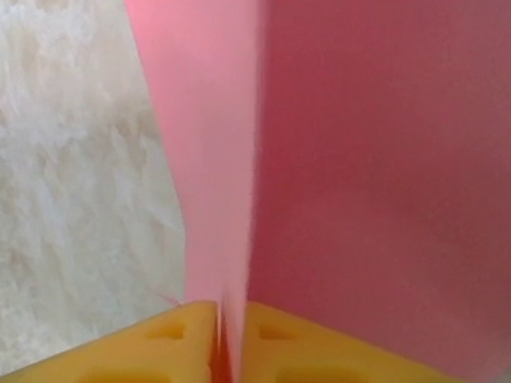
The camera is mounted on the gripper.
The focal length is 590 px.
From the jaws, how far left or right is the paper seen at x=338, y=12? 0.02 m right
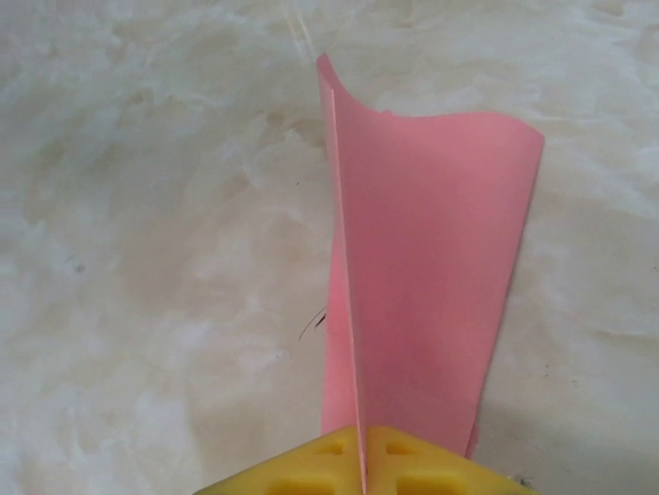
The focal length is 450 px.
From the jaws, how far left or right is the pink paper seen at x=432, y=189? 0.02 m right
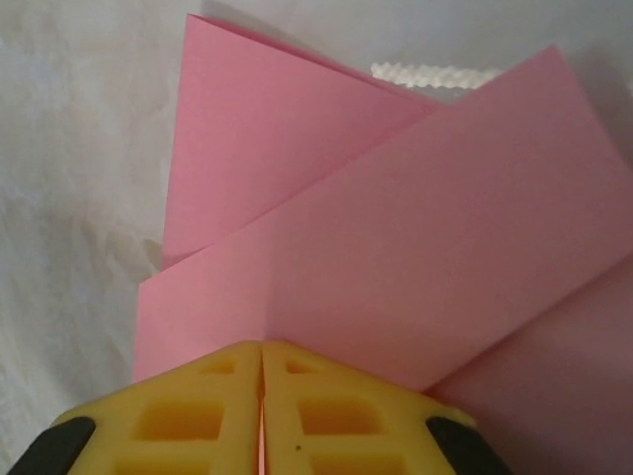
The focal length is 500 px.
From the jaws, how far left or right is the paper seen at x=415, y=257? 0.02 m right
